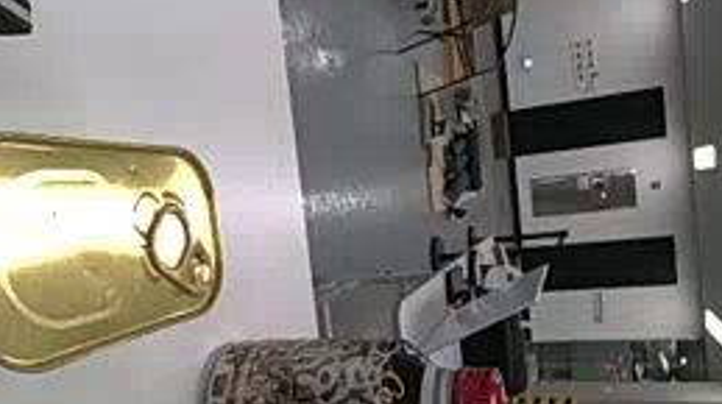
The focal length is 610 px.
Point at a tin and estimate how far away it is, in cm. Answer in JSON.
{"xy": [26, 249], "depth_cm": 14.2}
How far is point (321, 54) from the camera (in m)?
2.948
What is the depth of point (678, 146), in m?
7.546
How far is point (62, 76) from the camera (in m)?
0.219
